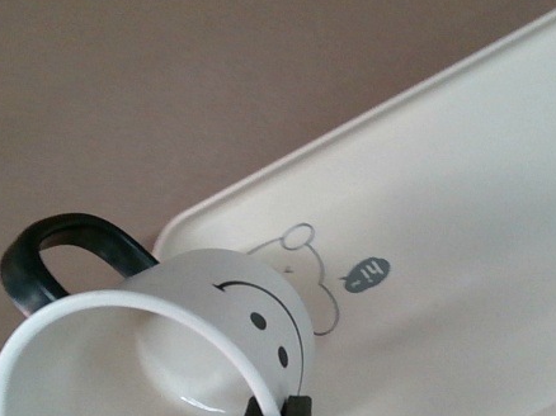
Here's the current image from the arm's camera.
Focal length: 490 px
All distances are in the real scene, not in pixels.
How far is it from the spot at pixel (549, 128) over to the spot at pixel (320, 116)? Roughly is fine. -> approx 0.13 meters
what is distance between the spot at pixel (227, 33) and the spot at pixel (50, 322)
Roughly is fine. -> Around 0.19 meters, point to point.
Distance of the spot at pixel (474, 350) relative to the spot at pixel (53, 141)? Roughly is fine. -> That's roughly 0.26 meters.
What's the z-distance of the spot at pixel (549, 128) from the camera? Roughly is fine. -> Somewhere near 0.27 meters.
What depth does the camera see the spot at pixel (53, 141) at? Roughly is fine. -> Close to 0.28 meters.
